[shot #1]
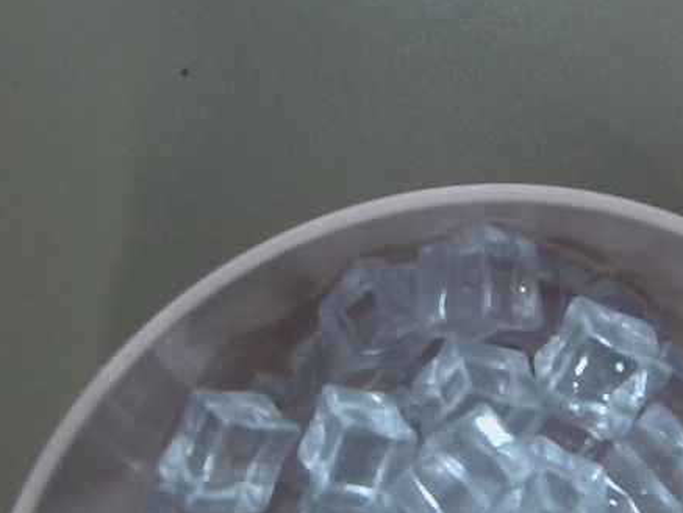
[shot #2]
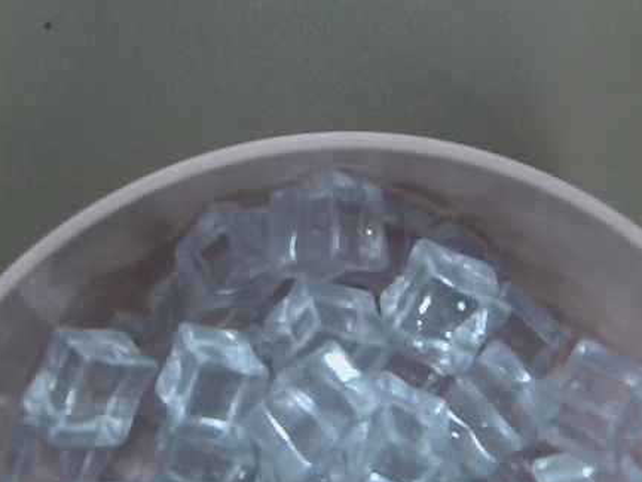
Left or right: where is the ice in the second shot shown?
left
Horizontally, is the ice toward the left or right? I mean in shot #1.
left
